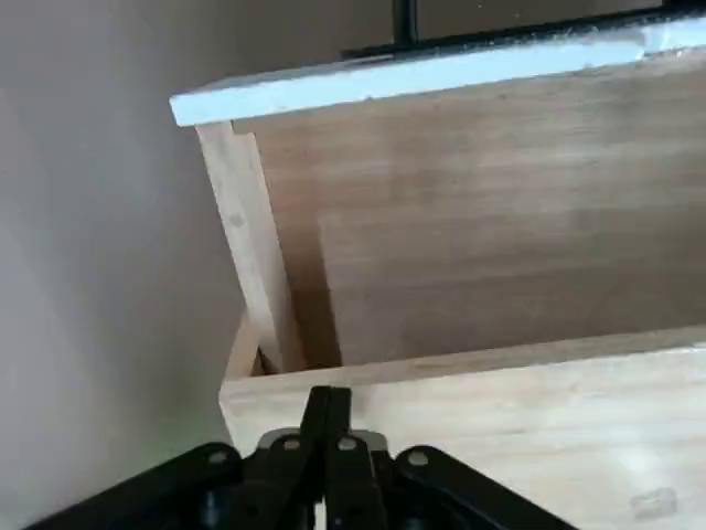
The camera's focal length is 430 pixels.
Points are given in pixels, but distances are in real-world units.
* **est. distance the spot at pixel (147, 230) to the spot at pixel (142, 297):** 6.6 cm
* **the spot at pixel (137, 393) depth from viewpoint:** 42.6 cm
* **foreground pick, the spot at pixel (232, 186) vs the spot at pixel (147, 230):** the spot at pixel (232, 186)
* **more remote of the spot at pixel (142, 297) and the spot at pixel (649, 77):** the spot at pixel (142, 297)
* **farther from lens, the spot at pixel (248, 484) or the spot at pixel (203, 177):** the spot at pixel (203, 177)
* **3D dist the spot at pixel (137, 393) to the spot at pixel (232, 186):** 35.9 cm
